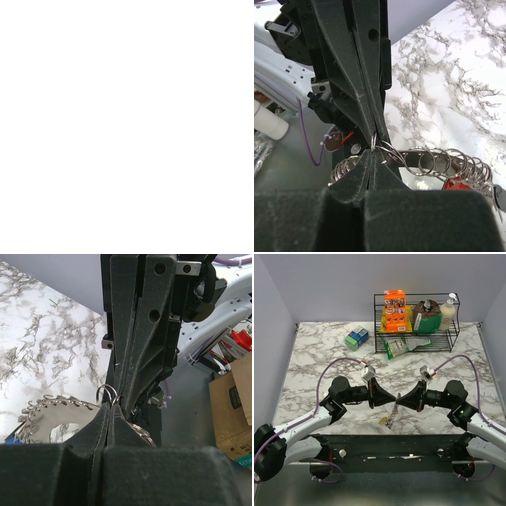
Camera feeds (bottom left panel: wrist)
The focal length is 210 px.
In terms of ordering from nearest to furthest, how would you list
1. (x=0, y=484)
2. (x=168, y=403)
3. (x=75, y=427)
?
1. (x=0, y=484)
2. (x=75, y=427)
3. (x=168, y=403)

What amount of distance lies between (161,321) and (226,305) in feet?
1.038

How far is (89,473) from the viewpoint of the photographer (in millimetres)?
50

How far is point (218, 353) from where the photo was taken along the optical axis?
1.026 meters

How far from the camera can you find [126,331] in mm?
160

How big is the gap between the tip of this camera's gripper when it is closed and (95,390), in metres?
0.321

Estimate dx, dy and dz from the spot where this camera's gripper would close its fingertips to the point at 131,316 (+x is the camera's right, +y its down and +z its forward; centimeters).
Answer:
(1.5, -7.0, 1.1)

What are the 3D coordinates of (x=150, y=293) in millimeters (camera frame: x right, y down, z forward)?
(18, -64, 154)

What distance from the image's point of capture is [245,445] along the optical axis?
1.662 feet

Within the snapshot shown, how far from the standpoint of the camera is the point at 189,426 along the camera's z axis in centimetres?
56.1

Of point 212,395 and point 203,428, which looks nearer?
point 203,428

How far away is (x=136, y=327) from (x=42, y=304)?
0.482 metres

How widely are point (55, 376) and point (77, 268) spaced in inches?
15.19

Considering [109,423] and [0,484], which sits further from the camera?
[109,423]

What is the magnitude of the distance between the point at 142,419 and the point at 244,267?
0.344m

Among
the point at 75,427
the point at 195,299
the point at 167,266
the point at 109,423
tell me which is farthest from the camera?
the point at 75,427

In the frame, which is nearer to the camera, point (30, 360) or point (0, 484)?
point (0, 484)

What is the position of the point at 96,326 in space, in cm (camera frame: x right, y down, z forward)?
(-8.9, -16.2, 62.4)

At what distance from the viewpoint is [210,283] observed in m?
0.260

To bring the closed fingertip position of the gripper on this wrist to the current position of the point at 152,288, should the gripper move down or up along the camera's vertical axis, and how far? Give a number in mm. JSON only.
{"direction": "up", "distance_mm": 88}

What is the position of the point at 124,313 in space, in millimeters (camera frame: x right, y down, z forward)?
(-2, -52, 160)

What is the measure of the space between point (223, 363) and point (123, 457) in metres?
1.065

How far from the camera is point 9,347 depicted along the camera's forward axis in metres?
0.408

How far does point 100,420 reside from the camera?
10.7 cm

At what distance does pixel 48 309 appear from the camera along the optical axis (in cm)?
55.2

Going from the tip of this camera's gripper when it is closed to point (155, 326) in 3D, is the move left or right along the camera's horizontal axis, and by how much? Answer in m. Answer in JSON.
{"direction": "right", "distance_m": 0.033}

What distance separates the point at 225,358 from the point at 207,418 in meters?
0.589
